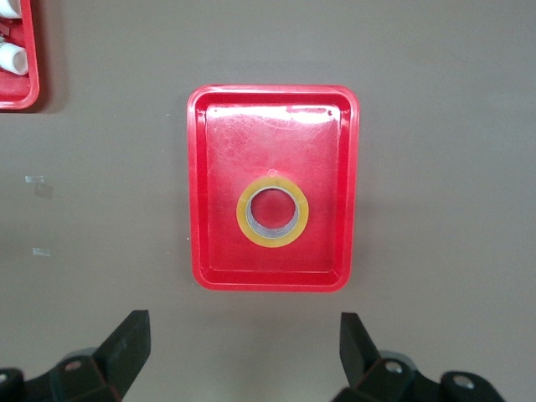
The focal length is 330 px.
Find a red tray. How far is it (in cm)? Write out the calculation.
Location: (281, 141)
Edge pixels: (273, 85), (273, 290)
Apparent span = 290 - 85 = 205 px
Actual span ≈ 32.9 cm
Depth = focal length × actual span / apparent span = 330 × 32.9 / 205 = 53.0 cm
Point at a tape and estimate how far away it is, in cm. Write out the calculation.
Location: (265, 236)
Edge pixels: (247, 186), (298, 237)
Apparent span = √((298 - 247)² + (237 - 186)²) = 72 px
Actual span ≈ 11.1 cm
Depth = focal length × actual span / apparent span = 330 × 11.1 / 72 = 50.9 cm
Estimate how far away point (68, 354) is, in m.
0.613
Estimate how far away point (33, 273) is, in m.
0.585
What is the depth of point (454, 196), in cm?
54.1
